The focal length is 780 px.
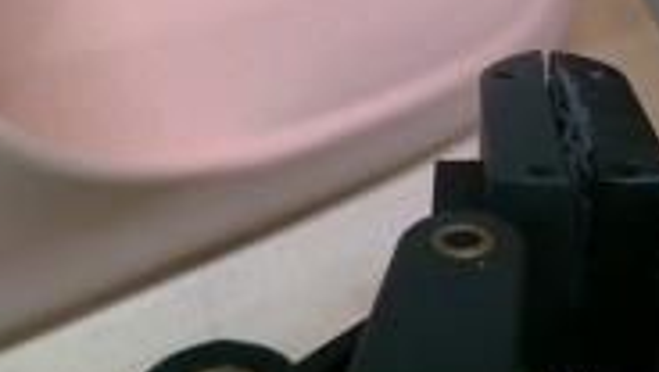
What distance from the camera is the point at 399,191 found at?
19.7 cm

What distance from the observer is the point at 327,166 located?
0.612ft

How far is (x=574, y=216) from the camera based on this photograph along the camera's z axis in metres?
0.080

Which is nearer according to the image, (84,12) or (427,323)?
(427,323)

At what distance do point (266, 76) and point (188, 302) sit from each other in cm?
5.6

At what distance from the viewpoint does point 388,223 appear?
7.68 inches

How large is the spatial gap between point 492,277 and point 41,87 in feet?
0.466

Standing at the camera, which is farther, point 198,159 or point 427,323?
point 198,159

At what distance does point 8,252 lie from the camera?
0.167m

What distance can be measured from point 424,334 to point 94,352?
140mm

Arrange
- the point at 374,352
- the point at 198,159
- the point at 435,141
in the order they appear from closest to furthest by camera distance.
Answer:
1. the point at 374,352
2. the point at 198,159
3. the point at 435,141

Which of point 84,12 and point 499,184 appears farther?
point 84,12

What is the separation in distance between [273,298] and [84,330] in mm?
42

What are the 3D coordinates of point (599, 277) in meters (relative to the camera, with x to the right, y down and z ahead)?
(0.029, 0.010, 0.081)

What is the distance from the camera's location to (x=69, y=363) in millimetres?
188

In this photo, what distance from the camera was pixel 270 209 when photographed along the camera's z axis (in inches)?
7.54

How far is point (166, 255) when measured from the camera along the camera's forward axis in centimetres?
19.1

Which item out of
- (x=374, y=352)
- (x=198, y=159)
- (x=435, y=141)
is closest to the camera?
(x=374, y=352)

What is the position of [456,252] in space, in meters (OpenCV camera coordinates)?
(0.012, 0.006, 0.074)

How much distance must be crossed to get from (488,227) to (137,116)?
12.2 cm

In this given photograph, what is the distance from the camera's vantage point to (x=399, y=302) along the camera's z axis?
68 millimetres

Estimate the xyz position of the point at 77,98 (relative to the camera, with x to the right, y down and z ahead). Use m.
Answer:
(-0.055, -0.020, 0.184)
